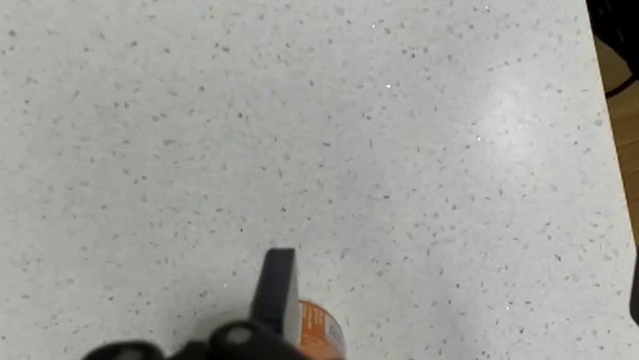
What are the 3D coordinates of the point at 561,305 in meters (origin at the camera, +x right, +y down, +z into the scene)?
(0.131, 0.068, 0.332)

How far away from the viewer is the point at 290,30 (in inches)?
11.80

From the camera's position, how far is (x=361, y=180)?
316mm

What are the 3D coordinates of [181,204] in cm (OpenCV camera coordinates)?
(-6.8, 1.2, 31.7)

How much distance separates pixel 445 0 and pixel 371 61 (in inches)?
1.75

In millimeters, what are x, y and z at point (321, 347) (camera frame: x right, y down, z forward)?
(1, 80, 299)

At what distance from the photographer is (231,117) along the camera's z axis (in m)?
0.308

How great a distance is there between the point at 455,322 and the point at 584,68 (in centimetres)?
14.6

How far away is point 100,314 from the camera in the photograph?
0.329 m

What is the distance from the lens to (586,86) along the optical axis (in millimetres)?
307

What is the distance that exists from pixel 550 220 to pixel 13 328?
284mm

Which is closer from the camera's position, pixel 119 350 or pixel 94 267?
pixel 119 350

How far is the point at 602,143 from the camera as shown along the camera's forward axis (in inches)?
12.31

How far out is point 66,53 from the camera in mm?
300

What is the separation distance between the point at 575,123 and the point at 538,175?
0.031 m

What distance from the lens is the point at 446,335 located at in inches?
13.21

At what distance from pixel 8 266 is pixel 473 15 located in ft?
0.857

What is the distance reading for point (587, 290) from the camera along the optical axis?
330 mm

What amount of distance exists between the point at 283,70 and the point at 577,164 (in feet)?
0.507

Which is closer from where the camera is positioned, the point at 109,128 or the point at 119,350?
the point at 119,350

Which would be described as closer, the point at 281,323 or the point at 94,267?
the point at 281,323
